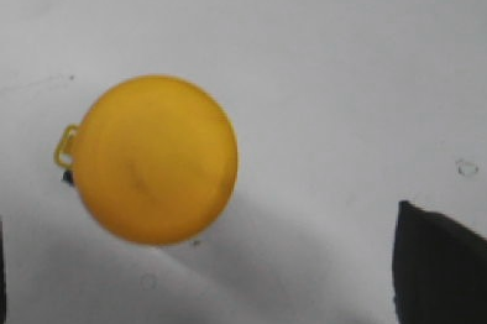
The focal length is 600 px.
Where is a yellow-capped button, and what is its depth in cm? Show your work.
Location: (152, 149)
Endpoints: (94, 217), (216, 103)
Size in pixels = √((216 - 94)² + (217 - 103)²) = 167 px
Actual size ≈ 3.9 cm
Depth = focal length × actual size / size in pixels = 600 × 3.9 / 167 = 14.0 cm
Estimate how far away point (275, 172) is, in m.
0.221
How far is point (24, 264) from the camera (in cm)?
20.0
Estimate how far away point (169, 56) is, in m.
0.222
